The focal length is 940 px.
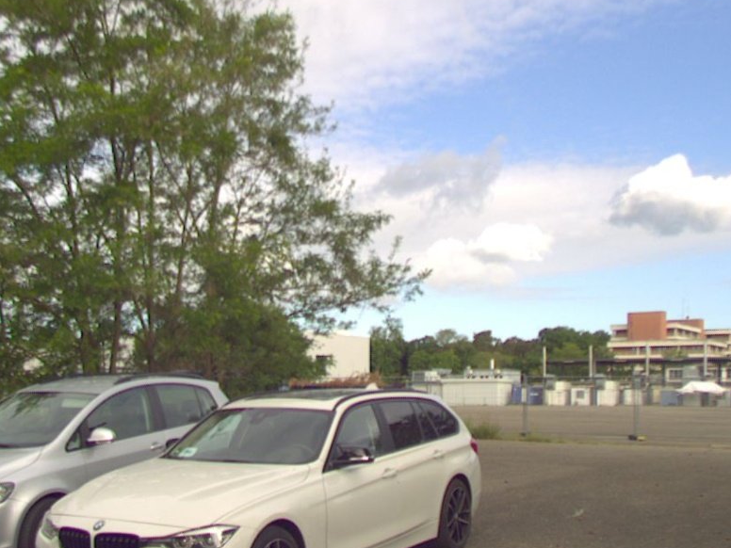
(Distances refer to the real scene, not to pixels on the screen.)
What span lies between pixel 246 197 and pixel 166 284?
9905mm

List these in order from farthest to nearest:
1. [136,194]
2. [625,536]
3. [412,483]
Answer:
1. [136,194]
2. [625,536]
3. [412,483]

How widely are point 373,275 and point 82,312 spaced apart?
24.7 feet

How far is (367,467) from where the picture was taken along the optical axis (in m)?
6.90

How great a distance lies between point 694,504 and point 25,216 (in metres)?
11.2

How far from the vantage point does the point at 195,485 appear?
229 inches

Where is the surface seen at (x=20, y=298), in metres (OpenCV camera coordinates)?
(-5.90, 0.38, 15.56)

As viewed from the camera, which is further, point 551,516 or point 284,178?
point 284,178

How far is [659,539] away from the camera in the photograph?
861 cm

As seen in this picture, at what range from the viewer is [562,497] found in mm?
11289

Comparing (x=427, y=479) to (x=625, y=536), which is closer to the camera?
(x=427, y=479)

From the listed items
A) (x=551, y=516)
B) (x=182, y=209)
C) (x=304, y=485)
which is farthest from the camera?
(x=182, y=209)

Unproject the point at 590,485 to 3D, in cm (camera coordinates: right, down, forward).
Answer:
(288, 268, 1239)

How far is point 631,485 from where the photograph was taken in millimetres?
12452

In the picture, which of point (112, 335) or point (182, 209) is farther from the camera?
point (182, 209)

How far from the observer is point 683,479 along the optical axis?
1318cm

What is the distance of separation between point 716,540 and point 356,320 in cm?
1033

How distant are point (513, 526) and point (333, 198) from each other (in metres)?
13.2

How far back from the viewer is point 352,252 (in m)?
22.0

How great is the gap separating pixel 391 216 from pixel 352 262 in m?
2.25

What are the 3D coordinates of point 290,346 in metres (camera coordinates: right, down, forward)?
(-1.79, 1.67, 22.17)

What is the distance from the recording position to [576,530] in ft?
29.8

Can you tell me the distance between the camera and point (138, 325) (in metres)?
19.5
